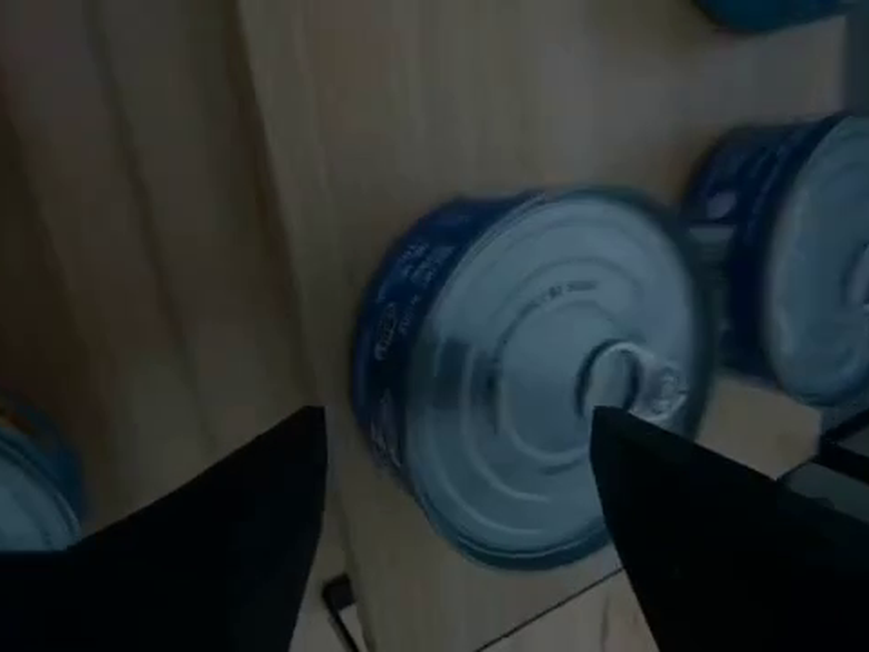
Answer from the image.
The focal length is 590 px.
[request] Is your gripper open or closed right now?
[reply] My gripper is open, with a gap between its two dark fingers.
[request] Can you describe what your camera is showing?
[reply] In a dim view, several round metal tins with blue sides rest on pale wooden surfaces, with a pull ring on the lid of the middle one and two dark gripper fingers in the foreground.
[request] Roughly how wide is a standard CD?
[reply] A standard CD is about 12 centimetres across.
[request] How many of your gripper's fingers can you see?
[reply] I can see two fingers.
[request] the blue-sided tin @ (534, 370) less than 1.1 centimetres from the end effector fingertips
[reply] no
